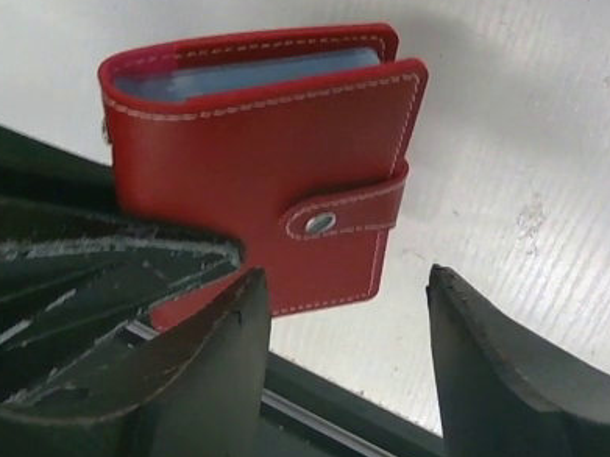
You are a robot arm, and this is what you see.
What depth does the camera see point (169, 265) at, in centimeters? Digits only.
16.6
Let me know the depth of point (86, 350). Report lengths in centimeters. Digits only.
16.4
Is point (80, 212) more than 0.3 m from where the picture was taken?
No
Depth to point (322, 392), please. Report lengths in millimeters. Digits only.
303
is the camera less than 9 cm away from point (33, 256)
No
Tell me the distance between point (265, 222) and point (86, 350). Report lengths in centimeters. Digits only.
5.8
